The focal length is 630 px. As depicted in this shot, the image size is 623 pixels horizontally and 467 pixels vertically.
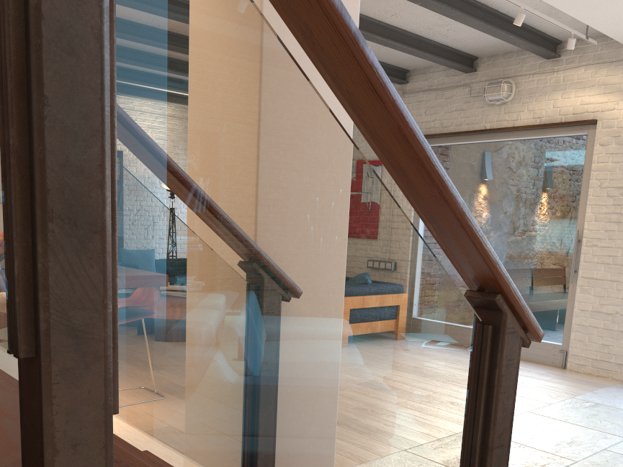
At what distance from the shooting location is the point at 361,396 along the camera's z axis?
115cm

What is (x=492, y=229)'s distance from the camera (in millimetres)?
6744

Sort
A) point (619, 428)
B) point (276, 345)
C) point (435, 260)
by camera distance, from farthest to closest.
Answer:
point (619, 428) → point (435, 260) → point (276, 345)

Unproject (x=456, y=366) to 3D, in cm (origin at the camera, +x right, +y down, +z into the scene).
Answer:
(32, 29, 135)

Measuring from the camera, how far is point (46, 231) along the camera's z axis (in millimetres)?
724

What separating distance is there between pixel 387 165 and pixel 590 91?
5.42m

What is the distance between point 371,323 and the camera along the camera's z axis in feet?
3.80

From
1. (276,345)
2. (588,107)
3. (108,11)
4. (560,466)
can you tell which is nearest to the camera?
(108,11)

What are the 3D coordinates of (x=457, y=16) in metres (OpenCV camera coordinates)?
(1.12, -1.65, 5.21)

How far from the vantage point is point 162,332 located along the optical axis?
87 cm

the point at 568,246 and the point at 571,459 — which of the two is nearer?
the point at 571,459

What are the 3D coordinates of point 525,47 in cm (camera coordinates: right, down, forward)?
(190, -162, 596)

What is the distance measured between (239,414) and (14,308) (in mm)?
387

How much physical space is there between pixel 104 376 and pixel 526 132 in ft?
20.6

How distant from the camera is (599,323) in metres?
5.74

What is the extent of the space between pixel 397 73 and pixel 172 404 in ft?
23.0

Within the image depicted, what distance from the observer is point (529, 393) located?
497cm

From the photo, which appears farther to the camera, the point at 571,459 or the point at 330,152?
the point at 571,459

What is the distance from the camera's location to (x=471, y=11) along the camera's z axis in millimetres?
5318

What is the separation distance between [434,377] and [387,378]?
153 millimetres

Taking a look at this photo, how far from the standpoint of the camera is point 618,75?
5806 mm

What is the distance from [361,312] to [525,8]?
4.34 meters

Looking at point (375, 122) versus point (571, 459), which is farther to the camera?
point (571, 459)
